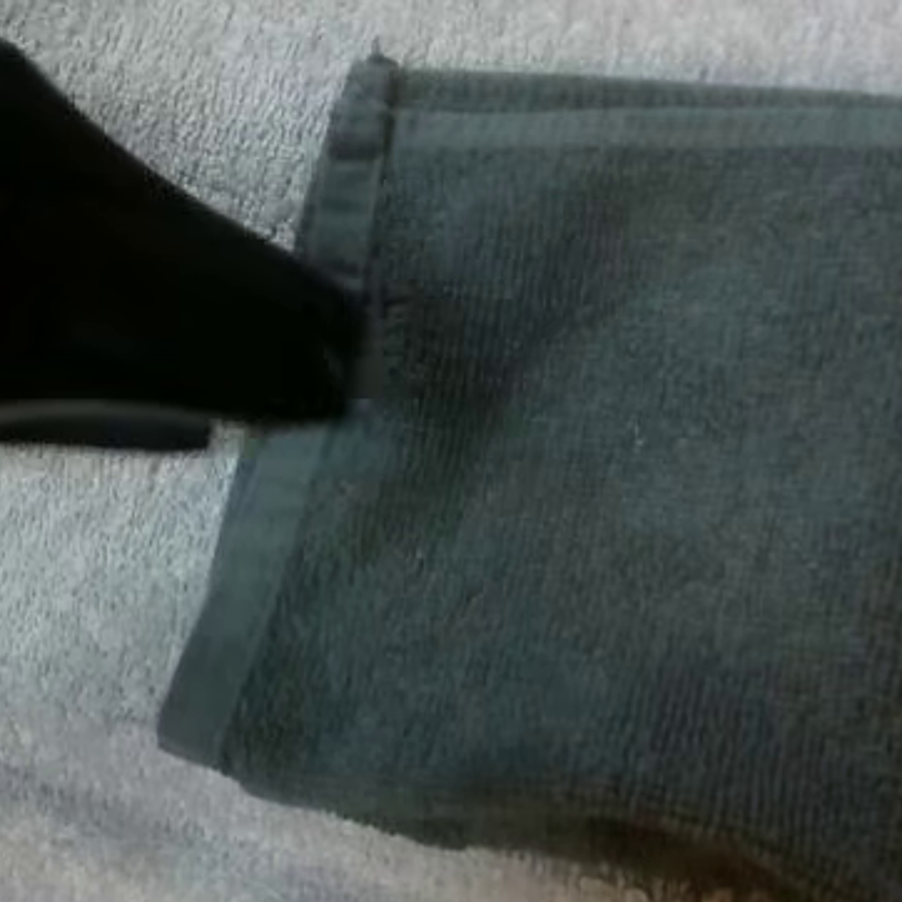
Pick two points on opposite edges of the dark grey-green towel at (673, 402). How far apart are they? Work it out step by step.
Physical size ≈ 15.0 cm
Endpoints: (556, 825), (759, 92)
Size in the image = √((759 - 556)² + (825 - 92)²) = 761 px
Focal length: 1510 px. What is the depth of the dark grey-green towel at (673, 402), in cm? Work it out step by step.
Distance = focal length · physical size / size in the image = 1510 · 15.0 / 761 = 29.8 cm
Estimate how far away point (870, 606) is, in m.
0.287
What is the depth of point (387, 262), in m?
0.325
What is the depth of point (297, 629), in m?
0.330
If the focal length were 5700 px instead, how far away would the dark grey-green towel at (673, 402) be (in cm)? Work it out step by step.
Distance = focal length · physical size / size in the image = 5700 · 15.0 / 761 = 112.4 cm
